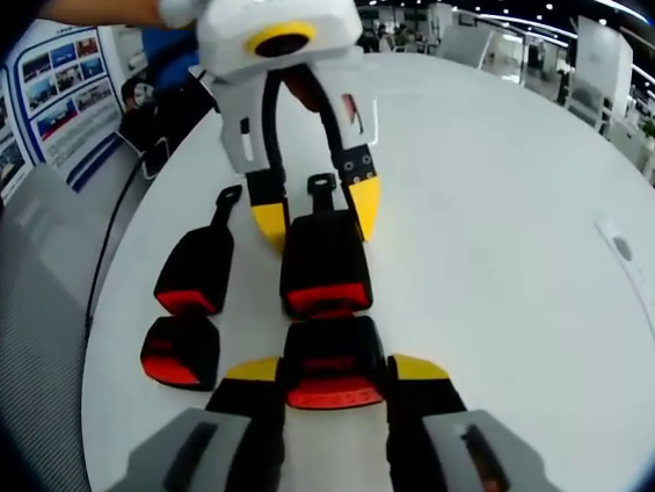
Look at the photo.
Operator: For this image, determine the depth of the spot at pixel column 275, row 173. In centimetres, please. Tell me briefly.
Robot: 14.4 centimeters, roughly.
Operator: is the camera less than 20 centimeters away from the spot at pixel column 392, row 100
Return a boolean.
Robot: false
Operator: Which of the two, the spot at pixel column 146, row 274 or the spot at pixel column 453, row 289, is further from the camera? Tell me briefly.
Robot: The spot at pixel column 146, row 274 is the more distant one.
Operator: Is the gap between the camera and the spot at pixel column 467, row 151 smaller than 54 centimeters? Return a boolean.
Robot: true
